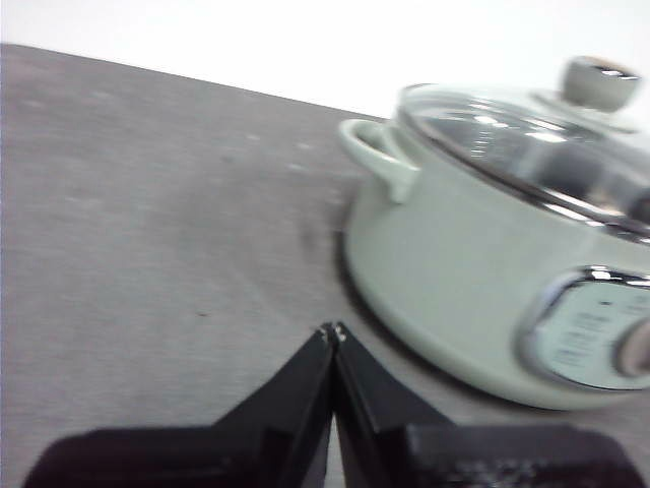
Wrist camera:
[request] Find the distance between the spot at (82, 288) and the camera. (Unit: inches) Leave out the unit.
[reply] 11.5
[request] Give me the depth of the spot at (18, 56). (Unit: inches) Leave out the unit.
[reply] 24.2
[request] Find the difference in distance from the camera, the spot at (288, 54) versus the spot at (289, 468). (Unit: inches) Leave out the unit.
[reply] 26.0
[request] the depth at the spot at (491, 273), in inches? Leave out the unit.
[reply] 9.7
[request] camera to the spot at (573, 65) distance pls
(Unit: inches) Leave out the unit.
[reply] 11.2
[request] The spot at (288, 54) to the spot at (573, 65), how far, in inches? Leave out the unit.
[reply] 21.0
